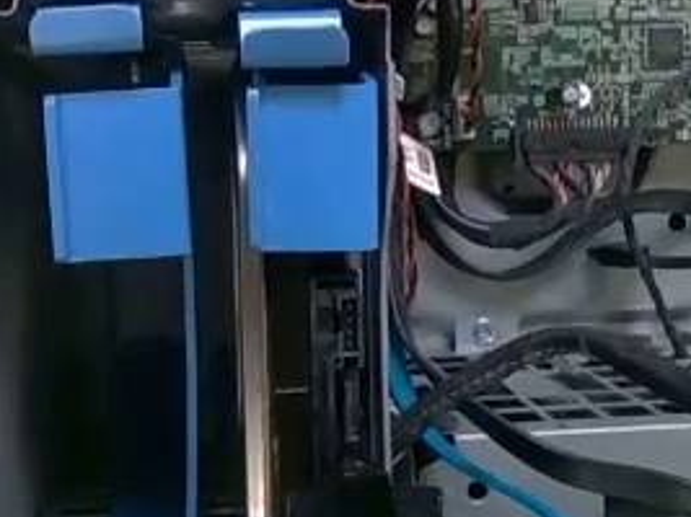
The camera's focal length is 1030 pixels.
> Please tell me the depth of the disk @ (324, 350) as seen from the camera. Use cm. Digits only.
16.8
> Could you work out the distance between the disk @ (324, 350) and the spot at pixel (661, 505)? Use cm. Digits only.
9.7
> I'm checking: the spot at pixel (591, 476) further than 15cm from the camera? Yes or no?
Yes.
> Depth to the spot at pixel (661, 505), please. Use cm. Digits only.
22.3
